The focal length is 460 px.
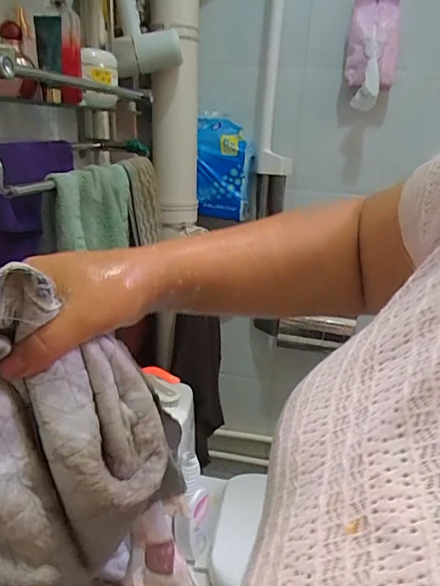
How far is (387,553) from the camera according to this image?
0.482 feet

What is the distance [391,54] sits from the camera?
40.89 inches

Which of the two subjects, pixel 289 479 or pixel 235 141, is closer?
pixel 289 479

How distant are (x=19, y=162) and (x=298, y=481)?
684 millimetres

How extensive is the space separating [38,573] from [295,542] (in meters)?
0.18

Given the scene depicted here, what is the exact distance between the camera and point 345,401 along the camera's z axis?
0.22 m

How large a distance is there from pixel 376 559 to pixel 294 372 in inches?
53.57

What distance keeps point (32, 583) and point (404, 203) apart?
0.34 meters

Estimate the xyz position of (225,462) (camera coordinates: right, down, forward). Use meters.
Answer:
(0.020, 0.563, 1.524)

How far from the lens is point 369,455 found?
18.0cm

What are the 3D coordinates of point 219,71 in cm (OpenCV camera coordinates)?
(-0.2, -58.2, 119.2)

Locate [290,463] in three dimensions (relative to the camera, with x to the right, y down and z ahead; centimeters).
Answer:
(3.4, 8.3, 22.4)

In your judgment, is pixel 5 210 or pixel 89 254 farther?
pixel 5 210

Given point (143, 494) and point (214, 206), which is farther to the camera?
point (214, 206)

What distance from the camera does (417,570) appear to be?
13.3cm

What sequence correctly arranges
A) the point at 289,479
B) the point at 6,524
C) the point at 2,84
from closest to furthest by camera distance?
the point at 289,479
the point at 6,524
the point at 2,84

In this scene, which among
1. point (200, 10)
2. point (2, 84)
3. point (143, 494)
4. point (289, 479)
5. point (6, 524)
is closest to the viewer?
point (289, 479)

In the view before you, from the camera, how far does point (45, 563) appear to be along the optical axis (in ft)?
0.91

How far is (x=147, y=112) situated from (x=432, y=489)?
0.99 meters

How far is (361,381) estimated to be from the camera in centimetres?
21.7

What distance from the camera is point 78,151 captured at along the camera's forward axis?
0.90 meters

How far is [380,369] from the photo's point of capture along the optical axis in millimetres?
214

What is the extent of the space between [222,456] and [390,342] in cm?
140.9
